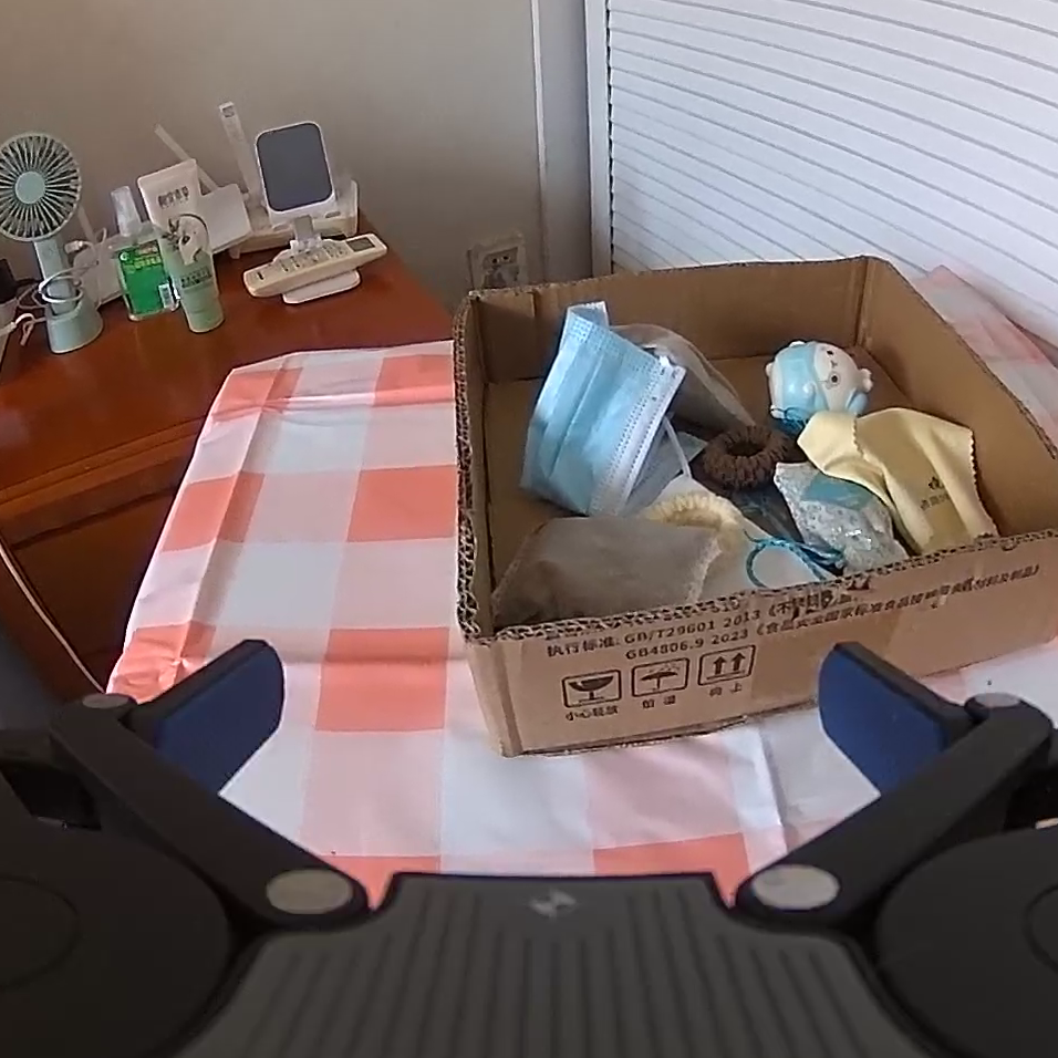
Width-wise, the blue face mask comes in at 5.9cm.
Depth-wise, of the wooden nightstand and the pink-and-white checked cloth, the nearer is the pink-and-white checked cloth.
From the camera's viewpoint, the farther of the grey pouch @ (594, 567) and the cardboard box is the grey pouch.
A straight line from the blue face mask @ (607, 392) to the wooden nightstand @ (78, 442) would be 45.0cm long.
